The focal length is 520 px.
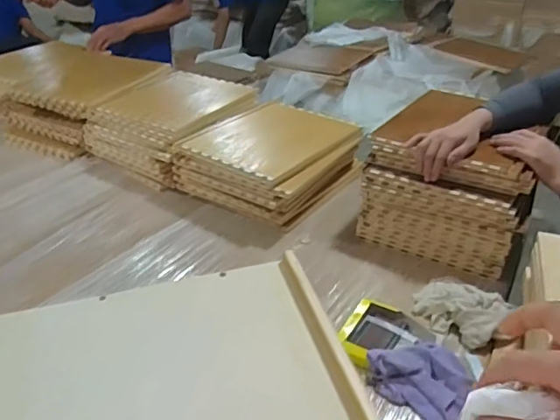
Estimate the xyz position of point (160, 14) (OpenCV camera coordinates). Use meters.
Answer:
(-0.417, -0.683, 1.829)

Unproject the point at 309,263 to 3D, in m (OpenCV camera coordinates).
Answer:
(0.055, 0.101, 0.982)

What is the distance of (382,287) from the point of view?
91.2 centimetres

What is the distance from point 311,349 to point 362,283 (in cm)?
49.3

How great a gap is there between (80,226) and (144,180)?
0.19 m

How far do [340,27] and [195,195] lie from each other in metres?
1.37

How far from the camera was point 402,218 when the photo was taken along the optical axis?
972mm

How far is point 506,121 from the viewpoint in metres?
0.97

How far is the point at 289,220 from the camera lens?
1.08m

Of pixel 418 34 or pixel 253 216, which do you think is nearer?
pixel 253 216

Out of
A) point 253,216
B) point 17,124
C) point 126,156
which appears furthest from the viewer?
point 17,124

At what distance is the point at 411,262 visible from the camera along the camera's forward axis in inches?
38.53

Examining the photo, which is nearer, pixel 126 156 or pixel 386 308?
pixel 386 308

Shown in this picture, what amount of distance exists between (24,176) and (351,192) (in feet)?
2.54

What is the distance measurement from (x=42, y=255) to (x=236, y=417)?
75.5 cm

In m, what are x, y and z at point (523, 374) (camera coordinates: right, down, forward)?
(0.140, 0.095, 0.300)

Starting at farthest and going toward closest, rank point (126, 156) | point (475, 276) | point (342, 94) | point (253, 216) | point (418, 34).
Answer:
point (418, 34), point (342, 94), point (126, 156), point (253, 216), point (475, 276)

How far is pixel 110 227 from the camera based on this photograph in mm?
1090

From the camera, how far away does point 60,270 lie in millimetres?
973

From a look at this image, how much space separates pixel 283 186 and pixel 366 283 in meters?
0.24

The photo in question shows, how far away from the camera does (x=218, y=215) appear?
1120 millimetres

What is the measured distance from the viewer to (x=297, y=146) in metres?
1.29

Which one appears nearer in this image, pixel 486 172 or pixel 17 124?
pixel 486 172
